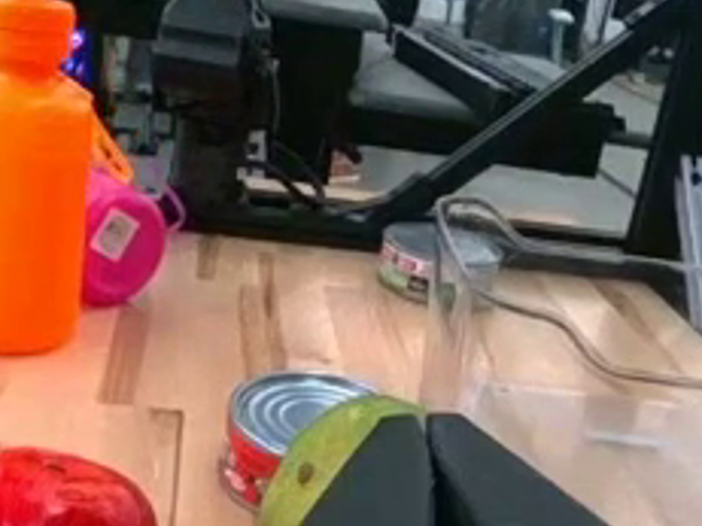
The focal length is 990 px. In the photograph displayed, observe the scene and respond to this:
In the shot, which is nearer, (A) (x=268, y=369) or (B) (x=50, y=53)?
(B) (x=50, y=53)

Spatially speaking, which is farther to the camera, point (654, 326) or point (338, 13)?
point (338, 13)

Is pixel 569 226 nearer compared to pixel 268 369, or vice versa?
pixel 268 369

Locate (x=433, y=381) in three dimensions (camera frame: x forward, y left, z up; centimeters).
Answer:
(52.7, -4.3, -6.3)

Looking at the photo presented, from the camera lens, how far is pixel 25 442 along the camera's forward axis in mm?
438

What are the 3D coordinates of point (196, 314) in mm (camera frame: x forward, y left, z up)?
(603, 95, -32)

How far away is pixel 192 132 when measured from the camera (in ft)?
2.400

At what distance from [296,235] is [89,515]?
496 mm

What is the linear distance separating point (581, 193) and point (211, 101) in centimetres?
55.0

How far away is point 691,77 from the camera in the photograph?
0.762 meters

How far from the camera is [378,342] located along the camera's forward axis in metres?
0.607

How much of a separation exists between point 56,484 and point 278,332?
31.6 centimetres

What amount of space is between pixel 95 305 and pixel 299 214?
22.0 cm

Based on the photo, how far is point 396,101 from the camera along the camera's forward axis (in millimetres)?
1140

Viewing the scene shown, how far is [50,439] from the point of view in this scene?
1.457 feet

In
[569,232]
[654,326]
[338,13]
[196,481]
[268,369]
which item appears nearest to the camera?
[196,481]

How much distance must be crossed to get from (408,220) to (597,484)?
37.5 centimetres

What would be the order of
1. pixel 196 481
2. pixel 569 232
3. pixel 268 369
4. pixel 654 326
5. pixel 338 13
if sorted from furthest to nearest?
pixel 338 13, pixel 569 232, pixel 654 326, pixel 268 369, pixel 196 481

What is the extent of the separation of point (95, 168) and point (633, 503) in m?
0.346

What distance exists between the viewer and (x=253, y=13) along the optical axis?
70.5 cm

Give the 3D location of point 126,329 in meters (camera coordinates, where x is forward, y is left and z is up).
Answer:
(0.568, 0.130, -0.039)

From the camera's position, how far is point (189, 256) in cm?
70.1

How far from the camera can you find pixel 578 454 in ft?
1.439
